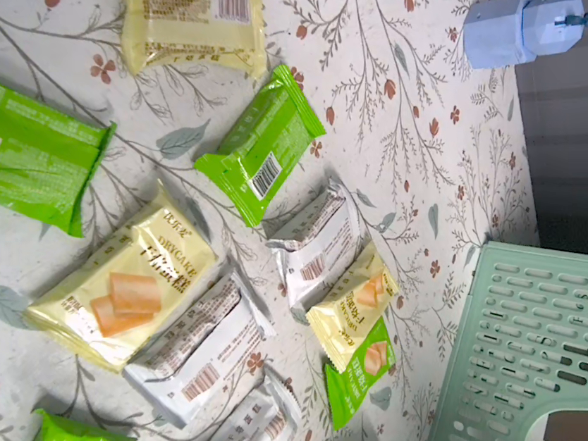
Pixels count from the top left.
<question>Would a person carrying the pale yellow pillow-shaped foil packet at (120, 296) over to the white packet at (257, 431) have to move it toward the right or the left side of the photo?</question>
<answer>right</answer>
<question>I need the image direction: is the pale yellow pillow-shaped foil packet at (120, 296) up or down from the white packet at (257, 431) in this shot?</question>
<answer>up</answer>
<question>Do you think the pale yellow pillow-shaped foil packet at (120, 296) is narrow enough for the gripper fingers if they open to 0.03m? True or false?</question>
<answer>False</answer>
